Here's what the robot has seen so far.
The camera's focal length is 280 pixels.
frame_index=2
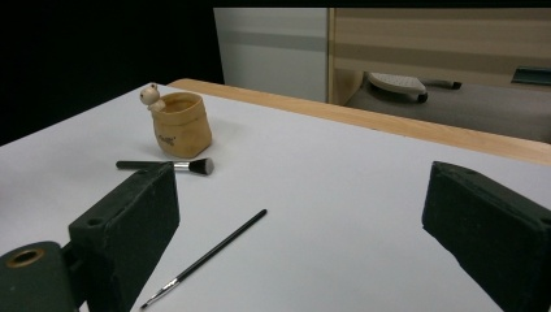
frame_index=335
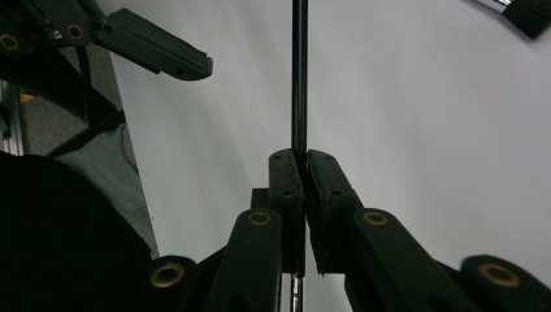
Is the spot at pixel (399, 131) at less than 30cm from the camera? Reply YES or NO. YES
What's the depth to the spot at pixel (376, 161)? About 18.9cm
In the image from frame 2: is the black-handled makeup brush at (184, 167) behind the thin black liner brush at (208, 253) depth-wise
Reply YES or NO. YES
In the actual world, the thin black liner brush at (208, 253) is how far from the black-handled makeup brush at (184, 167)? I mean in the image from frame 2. About 15.2cm
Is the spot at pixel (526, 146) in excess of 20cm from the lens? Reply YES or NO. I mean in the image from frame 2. YES
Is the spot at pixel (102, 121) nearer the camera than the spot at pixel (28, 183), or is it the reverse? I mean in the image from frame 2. The spot at pixel (28, 183)
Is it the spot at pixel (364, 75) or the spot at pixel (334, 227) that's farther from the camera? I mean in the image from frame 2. The spot at pixel (364, 75)
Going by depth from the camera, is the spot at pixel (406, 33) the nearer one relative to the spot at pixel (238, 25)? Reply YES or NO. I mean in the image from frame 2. YES
